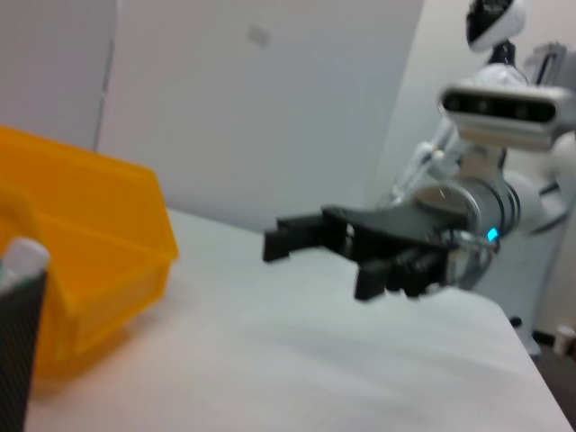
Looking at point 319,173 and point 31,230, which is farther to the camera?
point 319,173

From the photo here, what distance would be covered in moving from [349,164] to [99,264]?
0.428m

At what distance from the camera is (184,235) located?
0.690 metres

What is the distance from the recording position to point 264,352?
1.447ft

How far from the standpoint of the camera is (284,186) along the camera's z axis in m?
0.793

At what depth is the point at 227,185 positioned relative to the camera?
80.4 centimetres

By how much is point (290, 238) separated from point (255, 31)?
491mm

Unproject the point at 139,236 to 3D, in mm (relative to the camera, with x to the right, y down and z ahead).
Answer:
(-112, 14, 430)

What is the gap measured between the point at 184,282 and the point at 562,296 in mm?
2890

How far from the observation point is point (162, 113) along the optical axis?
793mm

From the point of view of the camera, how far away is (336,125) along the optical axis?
76.5cm

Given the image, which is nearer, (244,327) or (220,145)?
(244,327)

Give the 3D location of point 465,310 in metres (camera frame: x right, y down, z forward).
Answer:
(0.217, 0.109, 0.655)

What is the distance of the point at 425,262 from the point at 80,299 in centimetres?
19.9

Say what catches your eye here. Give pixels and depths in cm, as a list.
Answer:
- yellow can (90, 260): 44.0 cm
- pen holder (18, 361): 22.7 cm

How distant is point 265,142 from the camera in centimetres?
78.3

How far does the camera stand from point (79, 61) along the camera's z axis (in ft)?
2.328

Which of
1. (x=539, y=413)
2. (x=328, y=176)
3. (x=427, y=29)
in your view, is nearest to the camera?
(x=539, y=413)
